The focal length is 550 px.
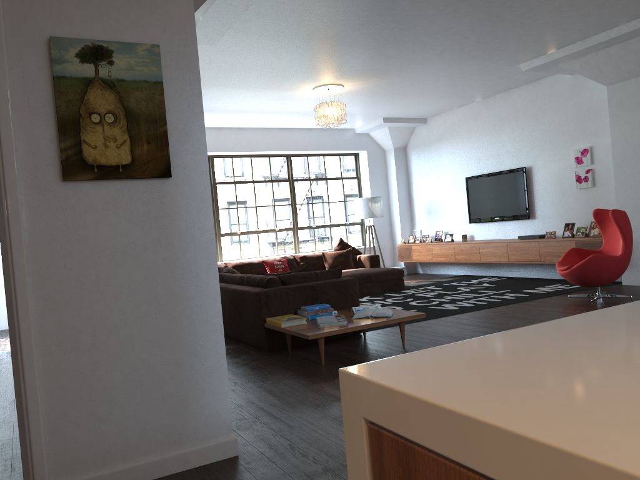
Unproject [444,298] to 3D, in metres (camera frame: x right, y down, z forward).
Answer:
(1.62, 0.77, 7.26)

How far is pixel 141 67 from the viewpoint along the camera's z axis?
2.47 metres

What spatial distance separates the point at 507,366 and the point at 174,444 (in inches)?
87.4

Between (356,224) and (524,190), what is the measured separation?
371cm

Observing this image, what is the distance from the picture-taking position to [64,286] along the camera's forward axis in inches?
91.6

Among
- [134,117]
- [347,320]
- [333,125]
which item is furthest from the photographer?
[333,125]

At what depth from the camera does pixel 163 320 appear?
99.0 inches

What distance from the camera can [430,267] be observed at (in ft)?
35.8

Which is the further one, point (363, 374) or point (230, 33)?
point (230, 33)

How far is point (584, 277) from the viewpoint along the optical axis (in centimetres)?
609

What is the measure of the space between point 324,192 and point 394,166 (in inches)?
59.0

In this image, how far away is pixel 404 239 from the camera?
1094 cm

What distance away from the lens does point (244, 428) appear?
9.89ft

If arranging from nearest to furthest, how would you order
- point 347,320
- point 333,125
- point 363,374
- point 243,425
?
point 363,374 → point 243,425 → point 347,320 → point 333,125

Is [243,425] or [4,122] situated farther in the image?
[243,425]

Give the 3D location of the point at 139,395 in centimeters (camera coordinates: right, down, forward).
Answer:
(-80, 69, 246)

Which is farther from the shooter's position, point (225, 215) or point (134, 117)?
point (225, 215)

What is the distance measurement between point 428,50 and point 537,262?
3.57 metres

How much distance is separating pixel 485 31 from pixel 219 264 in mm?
5112

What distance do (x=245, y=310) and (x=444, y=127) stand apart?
6.48m

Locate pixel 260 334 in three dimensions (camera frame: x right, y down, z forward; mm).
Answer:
(-526, 843, 4936)

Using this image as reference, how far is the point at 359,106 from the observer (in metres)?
9.03

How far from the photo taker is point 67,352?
233cm
